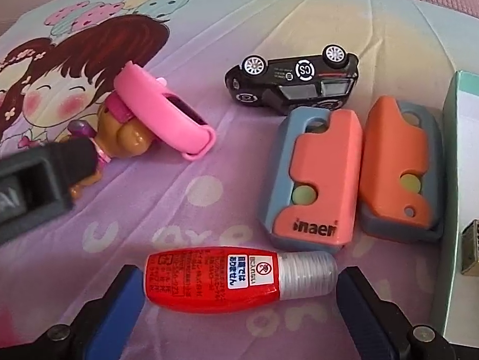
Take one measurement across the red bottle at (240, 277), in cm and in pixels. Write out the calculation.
Real size ≈ 2.4 cm
Edge pixels: (240, 247), (241, 309)
Apparent size = sqrt((241 - 240)^2 + (309 - 247)^2) = 62 px
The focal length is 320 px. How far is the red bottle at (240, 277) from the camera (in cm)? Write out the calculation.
Depth = focal length * real size / apparent size = 320 * 2.4 / 62 = 12.4 cm
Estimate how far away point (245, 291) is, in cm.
11.3
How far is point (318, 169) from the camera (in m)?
0.135
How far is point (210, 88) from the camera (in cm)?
19.5
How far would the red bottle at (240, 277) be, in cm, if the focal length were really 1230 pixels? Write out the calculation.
Depth = focal length * real size / apparent size = 1230 * 2.4 / 62 = 47.6 cm
